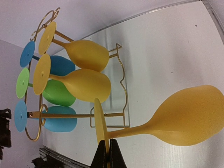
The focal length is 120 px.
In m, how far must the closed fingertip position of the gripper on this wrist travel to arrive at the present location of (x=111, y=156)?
0.025

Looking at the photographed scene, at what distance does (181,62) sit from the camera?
0.366 m

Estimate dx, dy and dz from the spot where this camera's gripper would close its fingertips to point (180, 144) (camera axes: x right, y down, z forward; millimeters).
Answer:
(78, 13, 11)

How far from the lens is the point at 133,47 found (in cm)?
48.2

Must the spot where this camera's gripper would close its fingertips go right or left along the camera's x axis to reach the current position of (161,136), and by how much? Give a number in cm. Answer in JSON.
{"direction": "right", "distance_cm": 5.5}

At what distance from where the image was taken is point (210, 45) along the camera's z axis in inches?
12.16

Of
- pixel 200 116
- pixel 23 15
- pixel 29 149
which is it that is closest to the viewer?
pixel 200 116

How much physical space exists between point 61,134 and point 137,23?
2.386ft

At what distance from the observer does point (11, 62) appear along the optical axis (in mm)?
645

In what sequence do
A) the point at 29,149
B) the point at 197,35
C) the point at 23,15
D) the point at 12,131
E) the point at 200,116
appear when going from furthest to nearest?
the point at 29,149
the point at 12,131
the point at 23,15
the point at 197,35
the point at 200,116

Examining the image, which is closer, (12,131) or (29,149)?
(12,131)

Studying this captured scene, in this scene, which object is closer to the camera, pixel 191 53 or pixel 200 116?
pixel 200 116

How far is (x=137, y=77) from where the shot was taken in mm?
451

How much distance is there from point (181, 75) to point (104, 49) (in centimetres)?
27.1

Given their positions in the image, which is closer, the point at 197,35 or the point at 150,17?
the point at 197,35

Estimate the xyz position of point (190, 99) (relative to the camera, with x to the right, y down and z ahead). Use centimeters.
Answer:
(8.8, 1.7, 11.0)

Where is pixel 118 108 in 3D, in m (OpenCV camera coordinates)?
(0.034, 0.097, 0.471)

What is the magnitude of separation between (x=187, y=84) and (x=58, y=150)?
77.7 centimetres

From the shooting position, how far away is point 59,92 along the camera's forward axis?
1.025 ft

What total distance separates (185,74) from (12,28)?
2.970 feet

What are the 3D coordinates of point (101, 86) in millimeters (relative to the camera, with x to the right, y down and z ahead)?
(-19, 5, 277)

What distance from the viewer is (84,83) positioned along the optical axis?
0.250 metres

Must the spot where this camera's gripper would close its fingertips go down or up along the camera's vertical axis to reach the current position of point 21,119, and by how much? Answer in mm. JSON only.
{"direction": "down", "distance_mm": 27}

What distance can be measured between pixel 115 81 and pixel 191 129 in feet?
1.353

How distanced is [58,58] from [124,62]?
0.868ft

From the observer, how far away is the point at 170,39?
0.399 m

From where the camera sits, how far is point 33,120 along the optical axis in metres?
0.737
